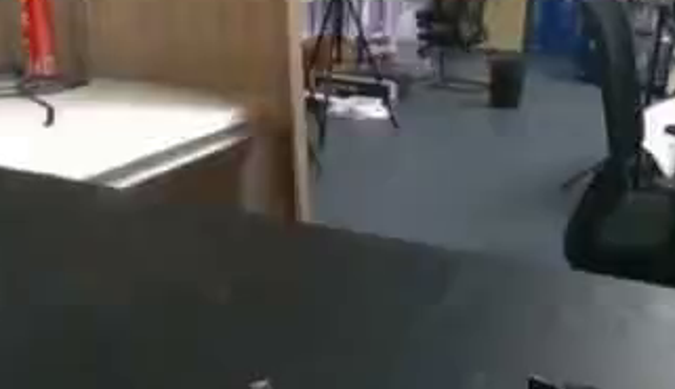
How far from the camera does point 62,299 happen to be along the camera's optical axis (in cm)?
56.3

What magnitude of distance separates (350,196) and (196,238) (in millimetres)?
2644

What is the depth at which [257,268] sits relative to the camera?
625mm

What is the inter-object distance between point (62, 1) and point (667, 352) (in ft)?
5.378

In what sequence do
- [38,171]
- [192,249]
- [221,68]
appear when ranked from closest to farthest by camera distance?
[192,249] → [38,171] → [221,68]

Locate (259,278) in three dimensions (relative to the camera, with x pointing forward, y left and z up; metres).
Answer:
(0.605, 0.068, -0.074)

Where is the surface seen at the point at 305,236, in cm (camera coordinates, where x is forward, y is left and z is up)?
(70.0, 3.1, -4.3)

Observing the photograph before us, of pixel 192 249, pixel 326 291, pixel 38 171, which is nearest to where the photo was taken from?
pixel 326 291

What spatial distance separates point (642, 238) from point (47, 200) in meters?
1.263

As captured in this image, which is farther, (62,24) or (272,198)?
(62,24)

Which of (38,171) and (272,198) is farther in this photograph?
(272,198)

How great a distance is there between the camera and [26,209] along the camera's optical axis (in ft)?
2.492

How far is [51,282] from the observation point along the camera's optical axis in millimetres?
592

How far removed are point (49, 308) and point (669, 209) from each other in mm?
1329

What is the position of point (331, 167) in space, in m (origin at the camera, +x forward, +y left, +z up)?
(3.771, 0.029, 0.144)

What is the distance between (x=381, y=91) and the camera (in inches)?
203.93

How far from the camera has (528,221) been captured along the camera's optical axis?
10.064 feet

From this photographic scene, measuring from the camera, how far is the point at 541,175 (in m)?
3.732

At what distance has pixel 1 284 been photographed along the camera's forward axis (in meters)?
0.588

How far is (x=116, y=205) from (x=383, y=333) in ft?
1.317

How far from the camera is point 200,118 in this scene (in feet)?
4.105

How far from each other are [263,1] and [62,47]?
0.553m

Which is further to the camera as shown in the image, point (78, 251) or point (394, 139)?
point (394, 139)
